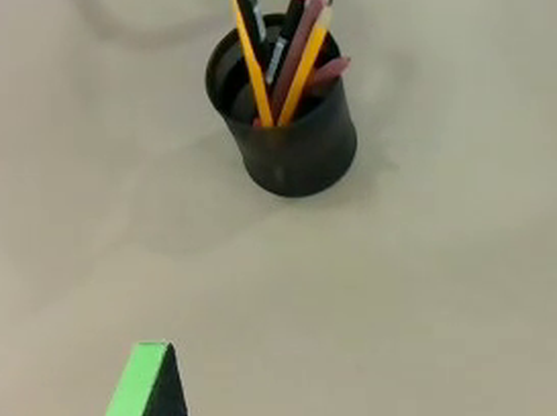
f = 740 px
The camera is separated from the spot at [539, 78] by 0.51m.
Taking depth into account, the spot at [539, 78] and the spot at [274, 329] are 0.26m apart.
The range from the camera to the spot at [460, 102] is 0.51m.
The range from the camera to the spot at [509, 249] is 0.46m.
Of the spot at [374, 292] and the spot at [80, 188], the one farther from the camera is the spot at [80, 188].
